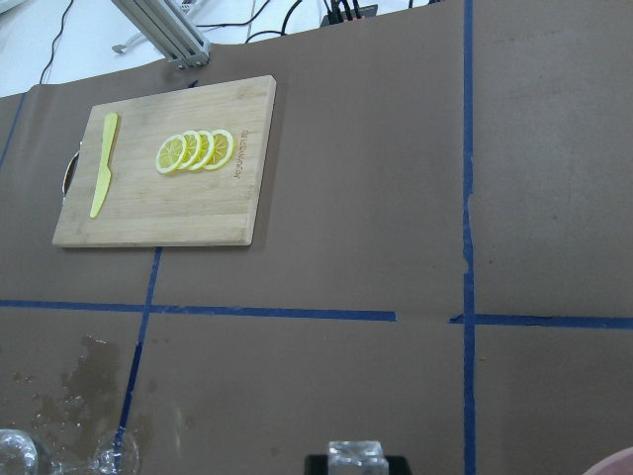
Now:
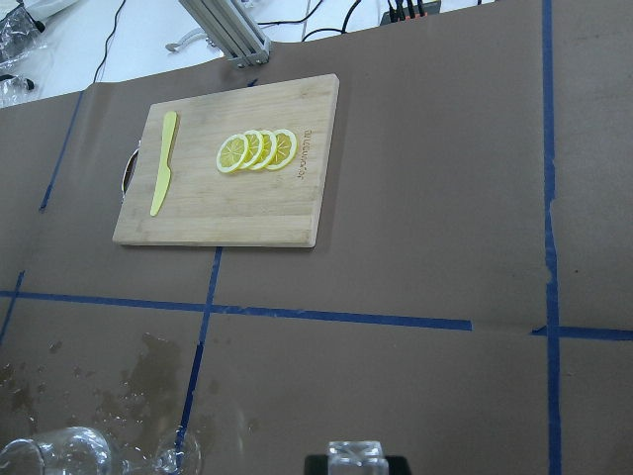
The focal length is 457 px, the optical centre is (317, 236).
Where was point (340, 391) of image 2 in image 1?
[273, 385]
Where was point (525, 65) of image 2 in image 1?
[448, 67]
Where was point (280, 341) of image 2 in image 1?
[216, 339]
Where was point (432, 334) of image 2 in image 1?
[360, 326]
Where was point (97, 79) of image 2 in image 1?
[43, 81]
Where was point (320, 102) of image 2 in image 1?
[257, 103]
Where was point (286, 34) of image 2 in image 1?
[231, 36]
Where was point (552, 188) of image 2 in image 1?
[470, 184]
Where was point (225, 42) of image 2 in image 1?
[163, 43]
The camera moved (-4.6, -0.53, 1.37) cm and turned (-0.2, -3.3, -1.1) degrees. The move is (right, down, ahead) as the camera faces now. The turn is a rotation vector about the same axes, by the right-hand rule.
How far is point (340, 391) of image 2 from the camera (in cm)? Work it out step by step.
Same point in image 1: (273, 385)
Lens distortion: small
With the camera's turn undone = (273, 385) rotated by (0.2, 3.3, 1.1) degrees = (297, 382)
Shift in x = 297 - 340 = -43 px
Pixels from centre = 297 - 317 = -20 px
Depth = (focal length * move right - pixels from centre * move ahead) / shift = (457 * (-4.6) - (-20) * 1.37) / (-43) = (-2102.2 - (-27.4)) / (-43) = -2074.8 / (-43) = 48.3 cm
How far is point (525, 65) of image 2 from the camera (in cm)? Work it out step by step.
Same point in image 1: (448, 67)
Lens distortion: small
With the camera's turn undone = (448, 67) rotated by (0.2, 3.3, 1.1) degrees = (481, 65)
Shift in x = 481 - 525 = -44 px
Pixels from centre = 481 - 317 = 164 px
Depth = (focal length * move right - pixels from centre * move ahead) / shift = (457 * (-4.6) - 164 * 1.37) / (-44) = (-2102.2 - 224.68) / (-44) = -2326.88 / (-44) = 52.9 cm
